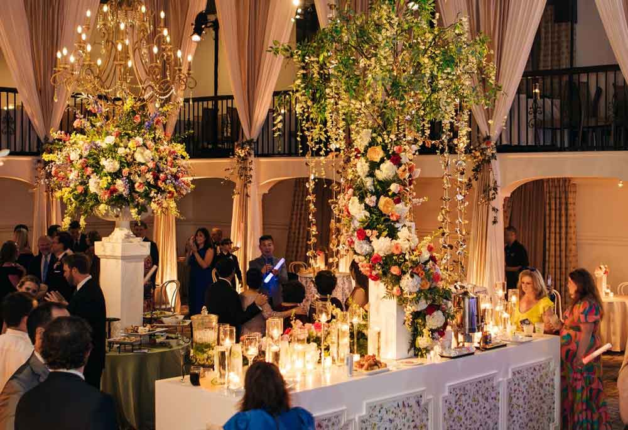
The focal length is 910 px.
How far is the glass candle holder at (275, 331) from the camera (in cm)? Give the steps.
Edge pixels: (273, 317), (273, 342)
Actual size ≈ 14.8 cm
Apparent size = 342 − 317 = 25 px
Distance = focal length × actual size / apparent size = 910 × 14.8 / 25 = 538.7 cm
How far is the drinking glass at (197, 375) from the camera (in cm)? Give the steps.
Edge pixels: (197, 366), (197, 386)
Actual size ≈ 11.4 cm
Apparent size = 386 − 366 = 20 px
Distance = focal length × actual size / apparent size = 910 × 11.4 / 20 = 518.7 cm
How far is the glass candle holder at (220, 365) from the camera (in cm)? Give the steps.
Edge pixels: (221, 345), (220, 384)
Actual size ≈ 21.7 cm
Apparent size = √((221 − 220)² + (384 − 345)²) = 39 px
Distance = focal length × actual size / apparent size = 910 × 21.7 / 39 = 506.3 cm
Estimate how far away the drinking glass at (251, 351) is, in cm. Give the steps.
Edge pixels: (251, 334), (249, 365)
Actual size ≈ 17.5 cm
Apparent size = √((251 − 249)² + (365 − 334)²) = 31 px
Distance = focal length × actual size / apparent size = 910 × 17.5 / 31 = 513.7 cm
